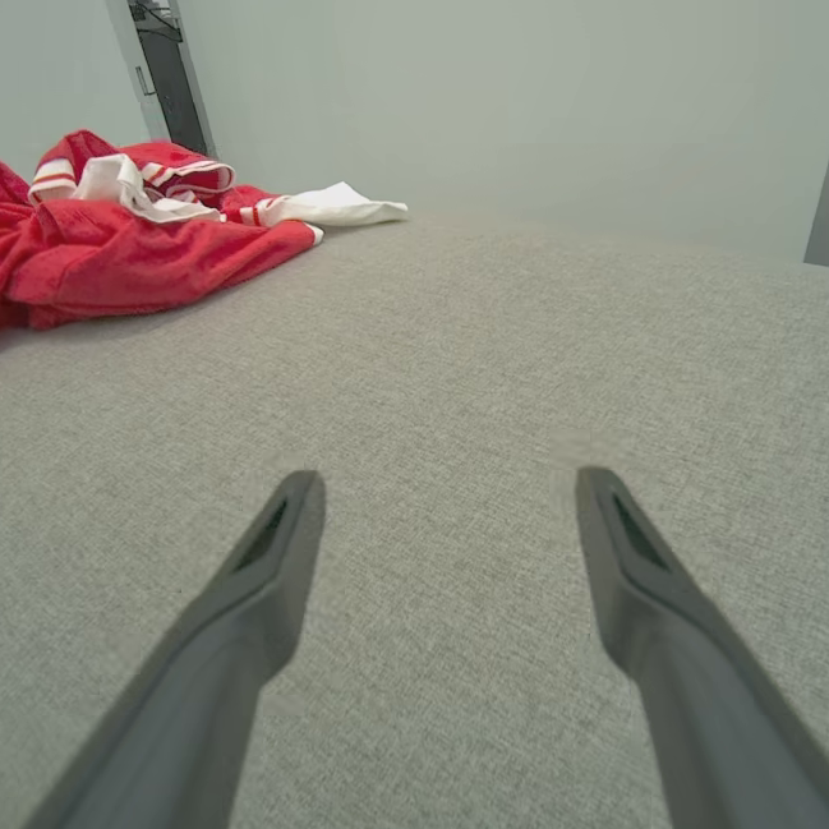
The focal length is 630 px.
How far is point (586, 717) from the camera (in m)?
0.17
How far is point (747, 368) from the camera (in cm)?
27.8
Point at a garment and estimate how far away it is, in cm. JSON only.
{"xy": [134, 230], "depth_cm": 36.3}
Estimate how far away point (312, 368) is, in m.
0.32
